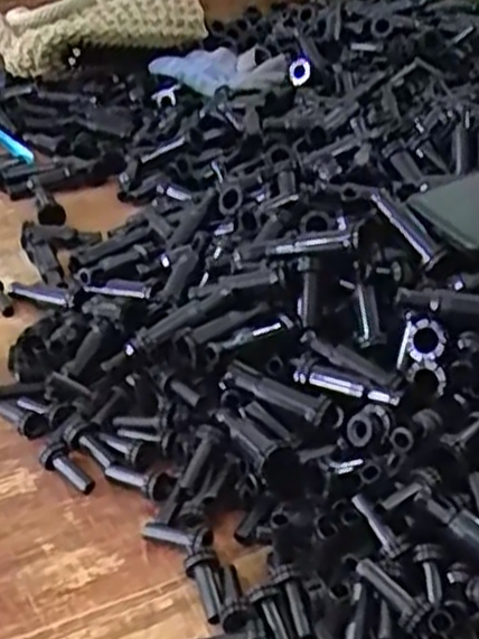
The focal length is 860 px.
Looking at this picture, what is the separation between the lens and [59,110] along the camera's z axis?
2.951ft

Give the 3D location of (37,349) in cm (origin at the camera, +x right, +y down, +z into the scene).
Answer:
(-13.1, 2.0, 55.7)

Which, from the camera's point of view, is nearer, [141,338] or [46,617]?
[46,617]

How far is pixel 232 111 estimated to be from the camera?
0.848 meters

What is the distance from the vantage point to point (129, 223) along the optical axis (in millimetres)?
732

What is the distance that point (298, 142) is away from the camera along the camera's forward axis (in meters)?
0.735

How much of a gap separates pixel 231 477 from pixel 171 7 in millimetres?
639

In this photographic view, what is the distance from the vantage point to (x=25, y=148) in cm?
87.2

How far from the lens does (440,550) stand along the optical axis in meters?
0.416

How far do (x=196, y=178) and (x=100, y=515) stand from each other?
382 millimetres

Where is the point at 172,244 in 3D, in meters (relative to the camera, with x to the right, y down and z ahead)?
(-0.050, -0.055, 0.645)

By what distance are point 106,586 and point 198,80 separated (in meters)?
0.630

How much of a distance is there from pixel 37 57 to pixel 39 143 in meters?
0.103

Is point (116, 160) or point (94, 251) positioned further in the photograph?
point (116, 160)

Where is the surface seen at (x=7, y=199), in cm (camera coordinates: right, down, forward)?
(-21.3, -10.9, 79.1)

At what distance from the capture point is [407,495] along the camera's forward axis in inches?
17.07

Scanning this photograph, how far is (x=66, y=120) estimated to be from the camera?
0.884 metres

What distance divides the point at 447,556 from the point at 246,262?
244 mm

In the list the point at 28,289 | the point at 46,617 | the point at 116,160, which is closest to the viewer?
the point at 46,617

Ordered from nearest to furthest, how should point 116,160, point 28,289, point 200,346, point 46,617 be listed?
point 46,617, point 200,346, point 28,289, point 116,160

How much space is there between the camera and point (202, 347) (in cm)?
51.9

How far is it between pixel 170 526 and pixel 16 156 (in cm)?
50.2

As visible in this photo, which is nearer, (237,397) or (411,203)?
(237,397)
